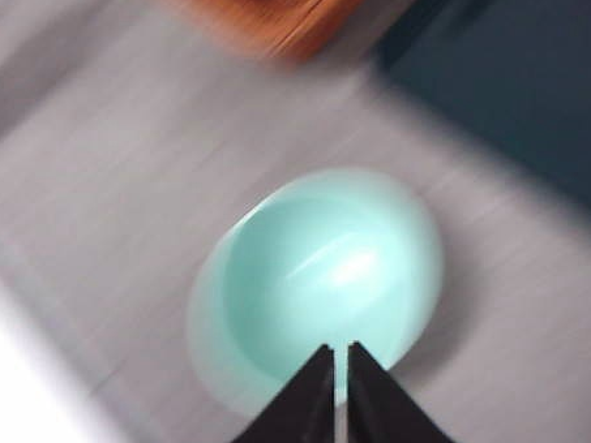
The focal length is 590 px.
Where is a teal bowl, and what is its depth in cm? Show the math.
Position in the image: (317, 287)
Opposite edges: (187, 328), (439, 240)
Size in pixels = √((439 − 187)² + (328 − 240)²) = 267 px
Actual size ≈ 16.8 cm
Distance from the camera = focal length × actual size ÷ size in pixels = 590 × 16.8 ÷ 267 = 37.1 cm
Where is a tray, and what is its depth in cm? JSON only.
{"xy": [575, 107], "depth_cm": 38.3}
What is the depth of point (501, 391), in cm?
32.3
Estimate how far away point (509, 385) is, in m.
0.324
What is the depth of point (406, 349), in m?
0.342
